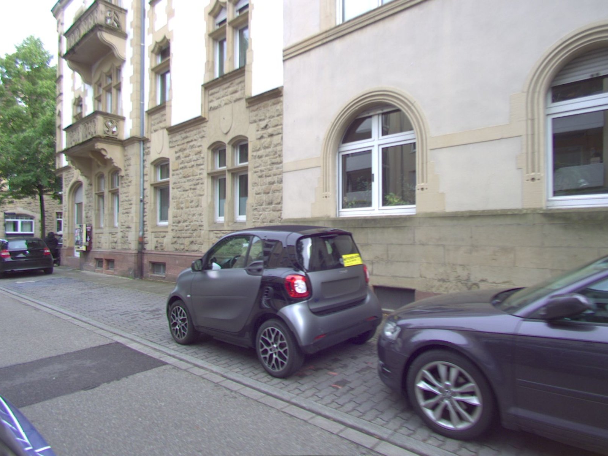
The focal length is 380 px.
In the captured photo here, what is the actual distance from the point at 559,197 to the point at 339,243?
10.2ft

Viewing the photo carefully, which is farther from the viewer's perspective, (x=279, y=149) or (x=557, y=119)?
(x=279, y=149)

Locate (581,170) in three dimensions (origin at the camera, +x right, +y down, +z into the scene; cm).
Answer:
(376, -75, 503)

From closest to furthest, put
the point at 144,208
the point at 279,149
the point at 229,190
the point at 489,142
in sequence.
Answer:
the point at 489,142
the point at 279,149
the point at 229,190
the point at 144,208

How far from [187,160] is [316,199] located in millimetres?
5017

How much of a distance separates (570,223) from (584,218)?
6.4 inches

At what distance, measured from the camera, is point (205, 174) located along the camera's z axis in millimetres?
10353

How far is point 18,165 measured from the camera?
2417cm

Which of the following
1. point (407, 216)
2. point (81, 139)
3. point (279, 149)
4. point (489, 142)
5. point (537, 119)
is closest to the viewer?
point (537, 119)

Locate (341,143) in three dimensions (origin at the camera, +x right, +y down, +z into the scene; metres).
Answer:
(0.76, -1.66, 7.58)

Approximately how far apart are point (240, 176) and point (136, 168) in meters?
4.86

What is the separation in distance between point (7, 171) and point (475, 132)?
27.4 meters

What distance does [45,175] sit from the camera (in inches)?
940

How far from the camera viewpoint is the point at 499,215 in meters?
5.33

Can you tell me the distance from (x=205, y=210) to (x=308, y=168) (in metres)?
3.80

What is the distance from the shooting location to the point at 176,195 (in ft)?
37.2

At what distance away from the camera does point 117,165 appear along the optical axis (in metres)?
13.1

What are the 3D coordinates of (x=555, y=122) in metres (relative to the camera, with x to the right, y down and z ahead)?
(3.47, -1.41, 5.15)

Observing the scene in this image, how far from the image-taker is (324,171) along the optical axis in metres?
7.55

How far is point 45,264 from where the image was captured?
14.0m

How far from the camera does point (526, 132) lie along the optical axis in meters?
5.14

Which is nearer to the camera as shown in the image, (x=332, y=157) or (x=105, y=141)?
(x=332, y=157)

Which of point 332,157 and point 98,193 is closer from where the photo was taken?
point 332,157
